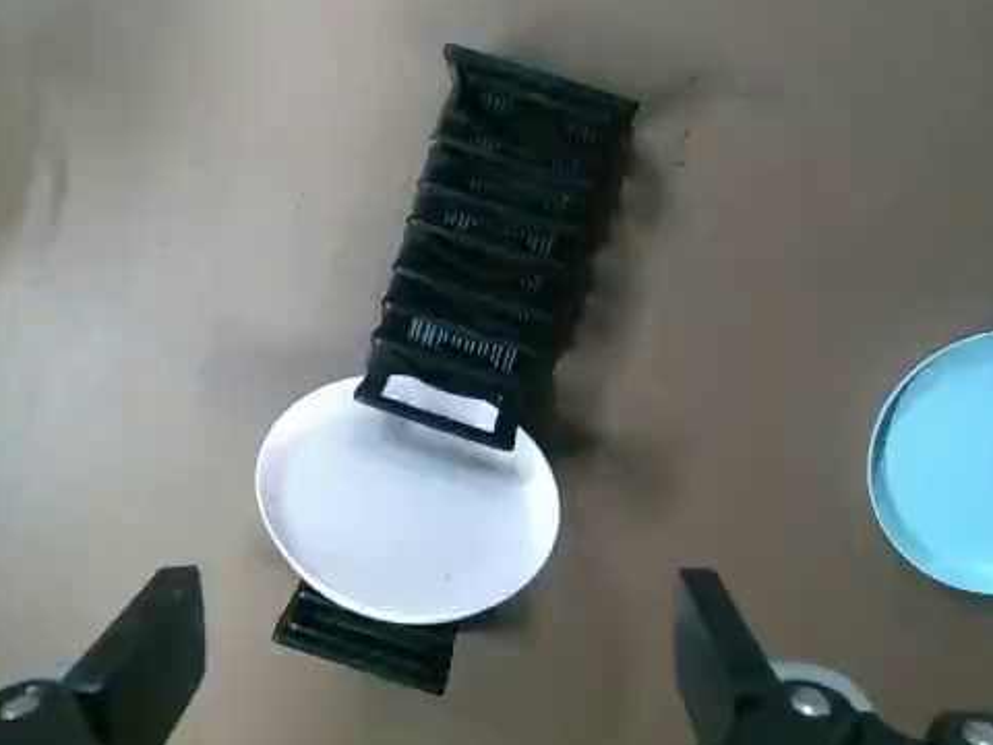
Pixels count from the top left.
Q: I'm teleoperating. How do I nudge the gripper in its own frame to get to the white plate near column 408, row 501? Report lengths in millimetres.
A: You'd move 43 mm to the left, 113 mm down and 332 mm forward.
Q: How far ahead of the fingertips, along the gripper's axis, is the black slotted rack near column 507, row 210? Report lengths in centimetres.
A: Still 36.9 cm.
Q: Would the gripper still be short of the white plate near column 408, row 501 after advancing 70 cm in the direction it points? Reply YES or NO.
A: NO.
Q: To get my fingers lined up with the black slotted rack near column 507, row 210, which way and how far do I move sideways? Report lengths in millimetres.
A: About 19 mm to the right.
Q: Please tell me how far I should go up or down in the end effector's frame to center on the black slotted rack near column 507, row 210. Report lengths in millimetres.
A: Move the gripper 67 mm up.
